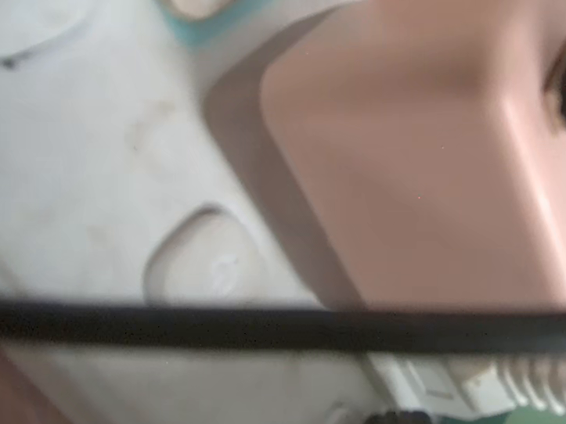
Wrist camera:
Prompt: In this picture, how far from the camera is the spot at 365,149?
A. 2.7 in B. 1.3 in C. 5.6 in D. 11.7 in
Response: A

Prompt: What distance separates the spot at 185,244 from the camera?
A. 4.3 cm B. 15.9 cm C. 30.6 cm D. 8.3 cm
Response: D

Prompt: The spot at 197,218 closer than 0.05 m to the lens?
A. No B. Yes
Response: A

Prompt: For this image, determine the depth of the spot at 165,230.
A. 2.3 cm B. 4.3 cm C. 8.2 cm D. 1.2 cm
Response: C

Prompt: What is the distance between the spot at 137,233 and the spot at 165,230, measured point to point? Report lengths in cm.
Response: 0.4 cm

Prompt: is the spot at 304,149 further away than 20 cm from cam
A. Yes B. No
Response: B

